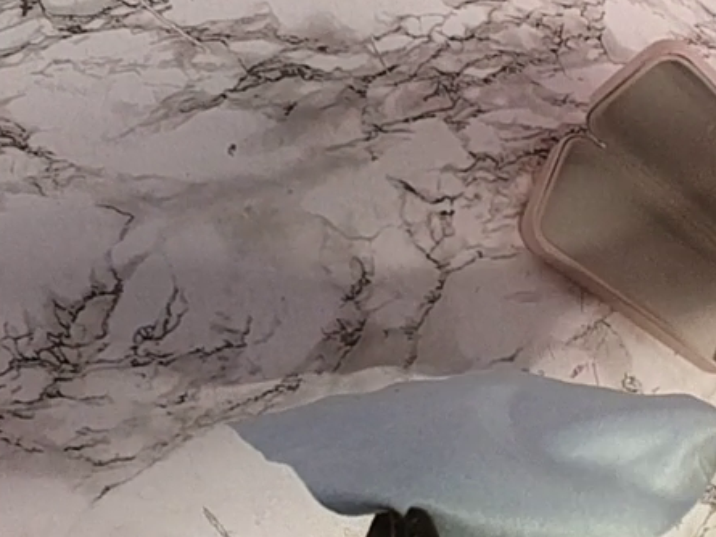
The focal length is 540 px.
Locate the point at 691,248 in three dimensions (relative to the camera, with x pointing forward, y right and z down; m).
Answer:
(0.273, 0.192, -0.011)

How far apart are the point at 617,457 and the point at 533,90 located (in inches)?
8.49

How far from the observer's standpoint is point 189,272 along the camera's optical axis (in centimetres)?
21.3

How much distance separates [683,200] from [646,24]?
5.41 inches

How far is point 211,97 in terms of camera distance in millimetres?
227

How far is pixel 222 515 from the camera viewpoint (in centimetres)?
19.9

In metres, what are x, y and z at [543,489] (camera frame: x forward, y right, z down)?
(0.100, 0.037, 0.045)

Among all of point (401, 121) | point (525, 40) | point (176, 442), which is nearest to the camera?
point (176, 442)

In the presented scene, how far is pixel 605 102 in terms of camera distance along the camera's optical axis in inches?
9.10

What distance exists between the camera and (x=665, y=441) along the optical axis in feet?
0.35

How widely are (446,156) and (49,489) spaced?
0.23 metres

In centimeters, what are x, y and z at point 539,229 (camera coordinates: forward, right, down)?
(23.9, 8.3, -1.8)

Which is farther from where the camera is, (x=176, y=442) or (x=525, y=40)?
(x=525, y=40)

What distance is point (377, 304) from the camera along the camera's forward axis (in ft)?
0.75

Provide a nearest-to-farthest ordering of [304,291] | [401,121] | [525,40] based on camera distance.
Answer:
[304,291], [401,121], [525,40]

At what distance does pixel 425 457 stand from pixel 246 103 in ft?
0.59

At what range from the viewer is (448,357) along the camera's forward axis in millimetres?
232

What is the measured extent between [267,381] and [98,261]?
0.08 meters

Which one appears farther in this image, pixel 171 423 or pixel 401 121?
pixel 401 121

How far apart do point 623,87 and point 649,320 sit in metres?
0.12

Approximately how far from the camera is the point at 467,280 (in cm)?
24.1

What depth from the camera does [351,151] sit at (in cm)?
23.8
